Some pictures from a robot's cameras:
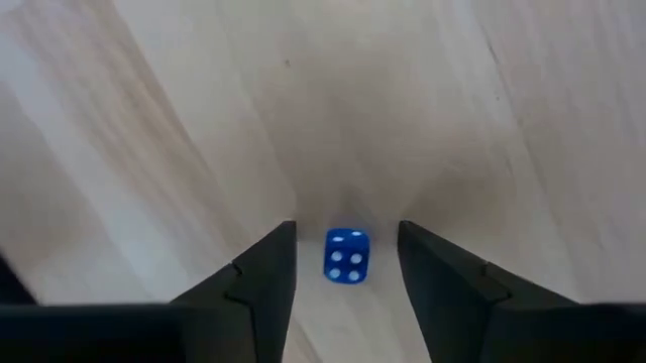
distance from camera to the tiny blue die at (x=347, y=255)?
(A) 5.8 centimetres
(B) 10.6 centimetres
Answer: B
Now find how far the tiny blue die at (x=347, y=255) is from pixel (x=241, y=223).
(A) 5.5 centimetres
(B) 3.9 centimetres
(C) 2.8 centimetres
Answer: B
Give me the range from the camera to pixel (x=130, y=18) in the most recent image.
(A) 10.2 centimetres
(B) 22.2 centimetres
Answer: A
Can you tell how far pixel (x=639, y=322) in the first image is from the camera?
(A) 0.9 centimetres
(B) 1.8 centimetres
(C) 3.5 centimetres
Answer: C
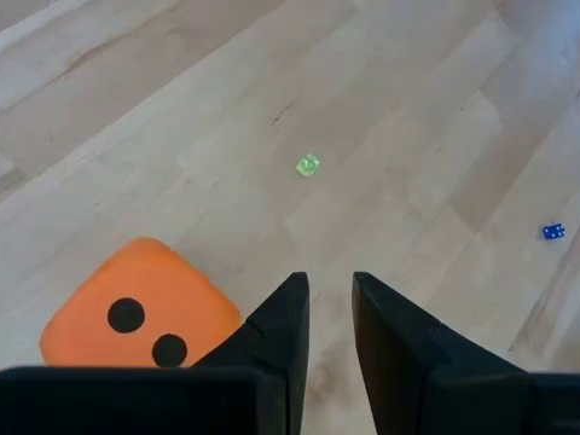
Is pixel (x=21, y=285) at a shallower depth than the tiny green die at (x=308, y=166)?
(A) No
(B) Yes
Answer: B
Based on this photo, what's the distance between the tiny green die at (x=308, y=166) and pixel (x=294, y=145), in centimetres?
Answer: 2.1 centimetres
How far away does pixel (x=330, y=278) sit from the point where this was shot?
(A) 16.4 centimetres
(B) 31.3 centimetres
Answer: B
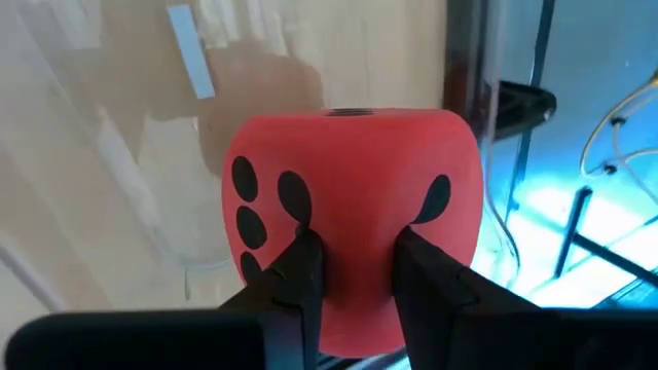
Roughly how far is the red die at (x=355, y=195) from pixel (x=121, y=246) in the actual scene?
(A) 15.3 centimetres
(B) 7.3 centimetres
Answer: A
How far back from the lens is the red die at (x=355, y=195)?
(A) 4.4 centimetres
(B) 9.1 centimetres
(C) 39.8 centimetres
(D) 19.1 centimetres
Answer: B
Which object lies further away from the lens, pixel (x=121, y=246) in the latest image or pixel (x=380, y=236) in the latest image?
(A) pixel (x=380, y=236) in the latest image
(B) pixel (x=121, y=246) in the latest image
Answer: B
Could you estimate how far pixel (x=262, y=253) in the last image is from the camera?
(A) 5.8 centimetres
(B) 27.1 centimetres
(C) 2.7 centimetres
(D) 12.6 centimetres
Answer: D
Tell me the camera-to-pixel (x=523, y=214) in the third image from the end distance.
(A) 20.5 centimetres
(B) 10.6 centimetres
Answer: B
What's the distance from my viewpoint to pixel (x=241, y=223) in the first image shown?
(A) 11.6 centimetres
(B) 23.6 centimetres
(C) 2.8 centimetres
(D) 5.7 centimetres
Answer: A
